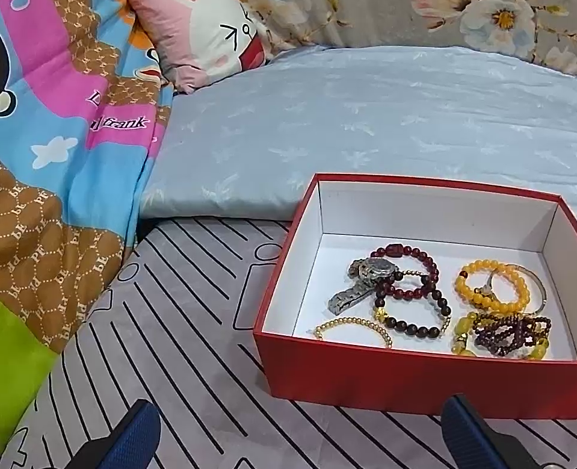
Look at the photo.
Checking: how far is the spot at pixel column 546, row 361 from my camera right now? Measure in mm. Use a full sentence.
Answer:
The camera is separated from the spot at pixel column 546, row 361 by 142 millimetres.
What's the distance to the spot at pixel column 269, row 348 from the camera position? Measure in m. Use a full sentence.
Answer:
The range from the camera to the spot at pixel column 269, row 348 is 0.186 metres.
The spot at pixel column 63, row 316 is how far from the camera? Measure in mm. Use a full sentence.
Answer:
The camera is separated from the spot at pixel column 63, row 316 by 334 millimetres.
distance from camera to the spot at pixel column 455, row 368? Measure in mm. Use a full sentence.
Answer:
Relative to the camera, the spot at pixel column 455, row 368 sits at a depth of 159 millimetres.
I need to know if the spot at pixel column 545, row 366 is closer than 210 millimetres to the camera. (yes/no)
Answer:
yes
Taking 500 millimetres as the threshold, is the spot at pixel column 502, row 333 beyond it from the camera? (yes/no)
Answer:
no
